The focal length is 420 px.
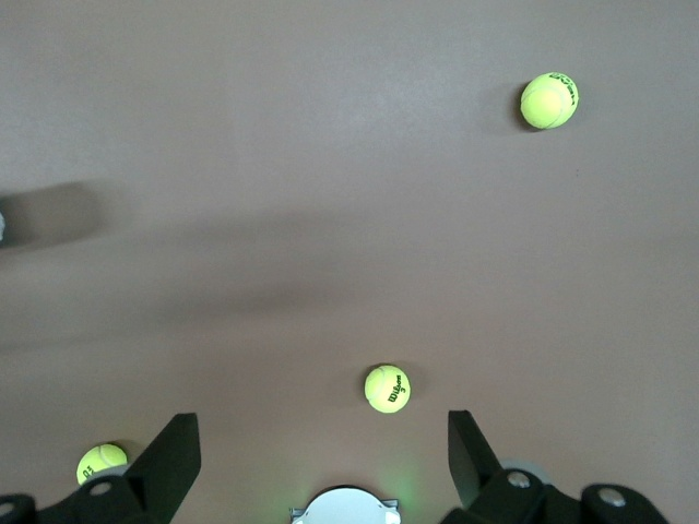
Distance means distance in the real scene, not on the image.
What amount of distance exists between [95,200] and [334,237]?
33.4cm

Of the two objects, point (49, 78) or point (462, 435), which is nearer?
point (462, 435)

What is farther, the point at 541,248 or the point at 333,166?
the point at 541,248

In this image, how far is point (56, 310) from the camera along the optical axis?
0.62 meters

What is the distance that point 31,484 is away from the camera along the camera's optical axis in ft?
2.28

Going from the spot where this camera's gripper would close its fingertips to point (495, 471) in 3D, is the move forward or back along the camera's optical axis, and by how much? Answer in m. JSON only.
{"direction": "back", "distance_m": 0.050}

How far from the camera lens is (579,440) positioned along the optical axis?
0.70 meters

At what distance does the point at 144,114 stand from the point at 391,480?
0.68 m

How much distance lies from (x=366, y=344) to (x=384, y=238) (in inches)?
6.55

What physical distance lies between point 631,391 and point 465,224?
40.1 centimetres

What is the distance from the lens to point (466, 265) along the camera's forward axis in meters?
0.62

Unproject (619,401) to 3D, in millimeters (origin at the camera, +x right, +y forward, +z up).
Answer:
(437, 683, -225)

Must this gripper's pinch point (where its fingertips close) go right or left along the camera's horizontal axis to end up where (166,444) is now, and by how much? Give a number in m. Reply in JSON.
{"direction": "left", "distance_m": 0.045}

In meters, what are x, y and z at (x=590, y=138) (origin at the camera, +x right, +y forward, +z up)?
(0.326, 0.575, 0.172)

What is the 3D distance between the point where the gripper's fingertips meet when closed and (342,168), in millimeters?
455

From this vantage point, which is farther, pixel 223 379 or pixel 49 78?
pixel 223 379

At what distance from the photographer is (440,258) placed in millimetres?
613

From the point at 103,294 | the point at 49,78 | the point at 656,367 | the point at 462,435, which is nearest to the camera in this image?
the point at 462,435

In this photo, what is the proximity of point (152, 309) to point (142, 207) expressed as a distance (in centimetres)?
15.0

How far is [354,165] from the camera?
576 mm

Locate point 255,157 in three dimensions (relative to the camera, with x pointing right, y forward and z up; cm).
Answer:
(-13.1, 57.0, 14.3)

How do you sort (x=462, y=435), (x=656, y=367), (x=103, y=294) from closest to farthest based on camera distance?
(x=462, y=435) → (x=103, y=294) → (x=656, y=367)

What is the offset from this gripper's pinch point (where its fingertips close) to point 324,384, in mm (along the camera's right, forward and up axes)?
(-32, 498, -130)

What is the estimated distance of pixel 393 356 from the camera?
0.65 metres

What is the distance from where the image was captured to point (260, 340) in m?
0.64

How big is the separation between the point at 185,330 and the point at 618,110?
0.69 meters

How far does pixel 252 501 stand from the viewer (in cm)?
71.6
